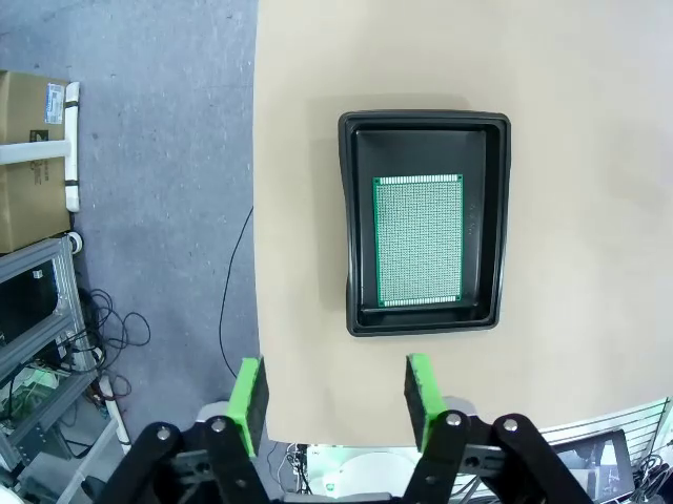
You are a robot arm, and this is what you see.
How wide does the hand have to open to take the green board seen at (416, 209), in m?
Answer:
About 0.079 m
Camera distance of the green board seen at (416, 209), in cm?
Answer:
About 32.3 cm
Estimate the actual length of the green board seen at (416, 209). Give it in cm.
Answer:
About 11.7 cm
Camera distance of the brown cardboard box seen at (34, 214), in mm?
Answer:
About 998 mm
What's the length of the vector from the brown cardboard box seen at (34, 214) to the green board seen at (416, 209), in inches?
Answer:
About 51.4 in
